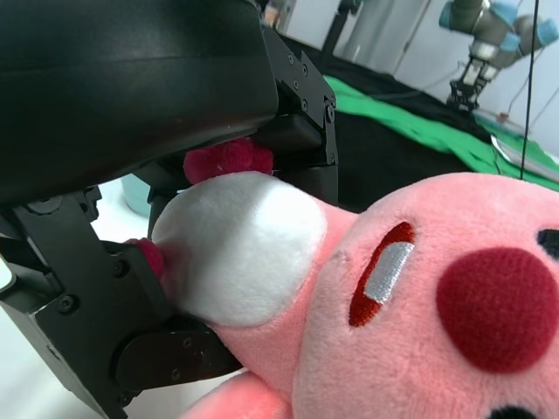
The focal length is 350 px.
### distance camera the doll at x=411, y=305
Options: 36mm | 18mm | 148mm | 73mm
73mm

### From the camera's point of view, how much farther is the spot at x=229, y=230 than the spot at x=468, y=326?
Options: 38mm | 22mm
38mm

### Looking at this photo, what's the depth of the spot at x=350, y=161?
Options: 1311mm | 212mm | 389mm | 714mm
714mm

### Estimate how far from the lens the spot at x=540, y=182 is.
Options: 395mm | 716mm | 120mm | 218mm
716mm

